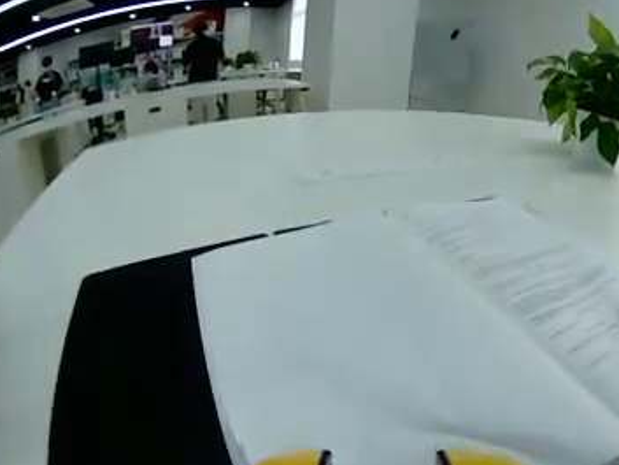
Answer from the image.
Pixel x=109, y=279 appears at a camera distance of 29 cm.
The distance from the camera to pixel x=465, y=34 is 276 cm.
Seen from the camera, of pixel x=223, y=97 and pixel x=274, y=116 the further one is pixel x=223, y=97.
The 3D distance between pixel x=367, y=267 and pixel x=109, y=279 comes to 22 cm.
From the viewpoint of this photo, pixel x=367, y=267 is 27 cm away.
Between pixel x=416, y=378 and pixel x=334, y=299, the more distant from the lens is pixel x=334, y=299.
